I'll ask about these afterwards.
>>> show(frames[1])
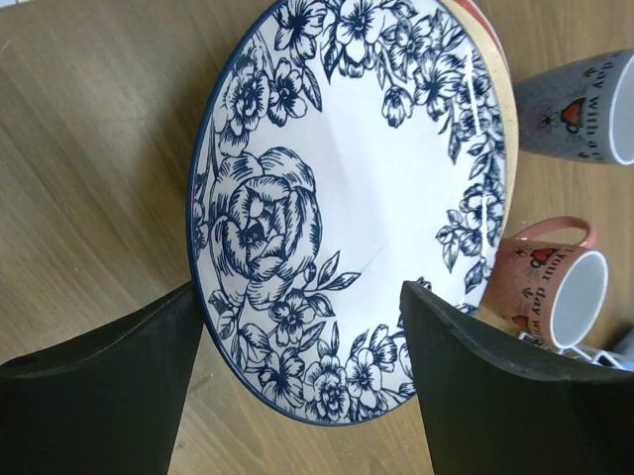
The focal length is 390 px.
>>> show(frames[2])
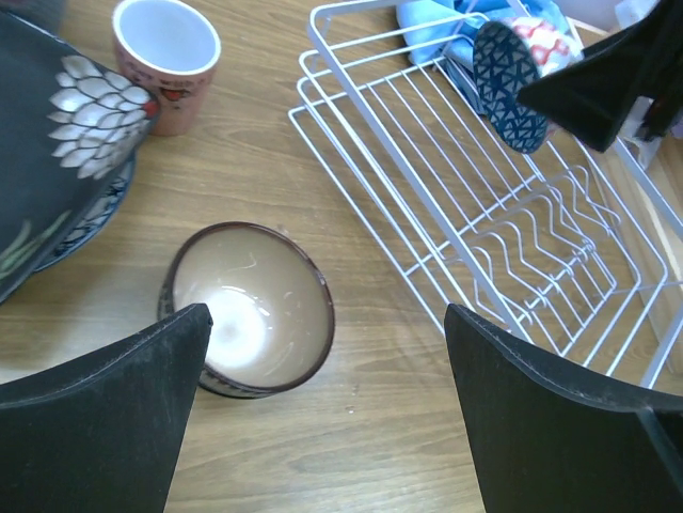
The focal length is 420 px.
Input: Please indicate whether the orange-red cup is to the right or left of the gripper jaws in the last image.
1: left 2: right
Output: 1
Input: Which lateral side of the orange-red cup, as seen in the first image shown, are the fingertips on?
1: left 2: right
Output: 1
